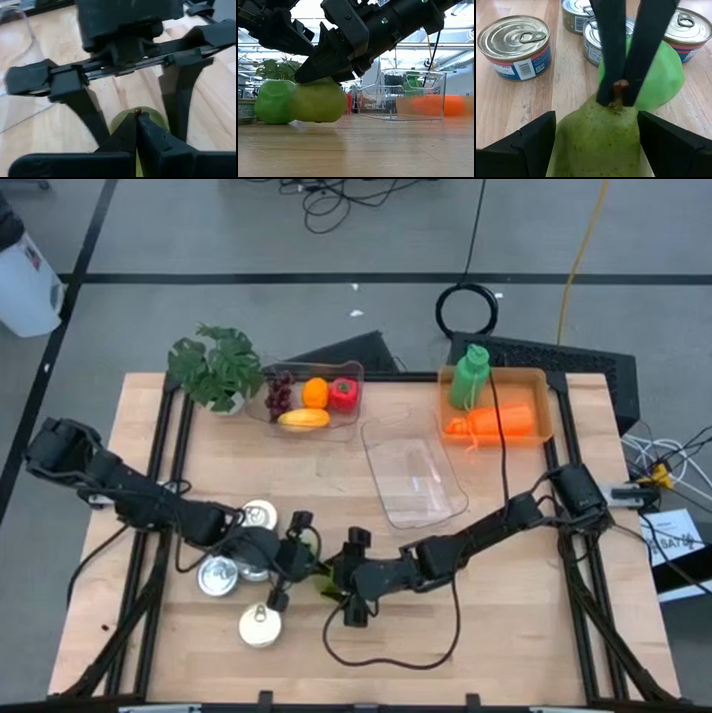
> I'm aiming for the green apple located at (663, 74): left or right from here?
Right
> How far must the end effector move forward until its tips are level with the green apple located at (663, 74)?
About 3.2 centimeters
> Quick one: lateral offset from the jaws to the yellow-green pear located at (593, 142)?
Left: 0.3 centimeters
